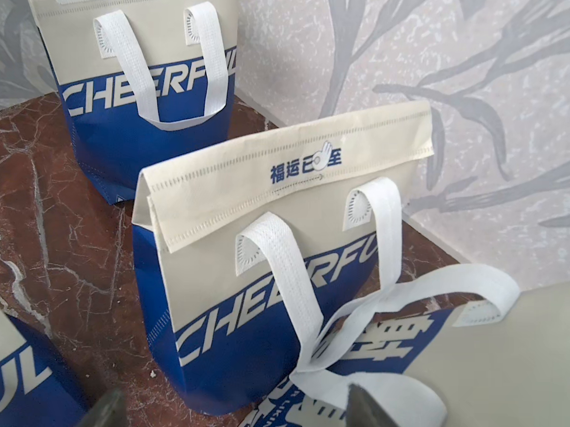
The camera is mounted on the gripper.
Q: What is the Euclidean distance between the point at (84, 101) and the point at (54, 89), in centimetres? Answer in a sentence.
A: Measured point to point, the point at (84, 101) and the point at (54, 89) are 38.0 cm apart.
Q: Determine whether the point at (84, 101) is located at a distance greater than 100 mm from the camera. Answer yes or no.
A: yes
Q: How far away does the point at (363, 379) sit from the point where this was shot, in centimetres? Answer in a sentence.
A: In this image, the depth of the point at (363, 379) is roughly 16.8 cm.
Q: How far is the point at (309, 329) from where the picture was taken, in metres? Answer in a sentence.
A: The point at (309, 329) lies at roughly 0.202 m from the camera.
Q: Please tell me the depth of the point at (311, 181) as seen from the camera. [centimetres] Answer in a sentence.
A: From the lens, the point at (311, 181) is about 18.4 cm away.
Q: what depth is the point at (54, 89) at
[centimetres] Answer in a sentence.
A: In this image, the depth of the point at (54, 89) is roughly 55.8 cm.
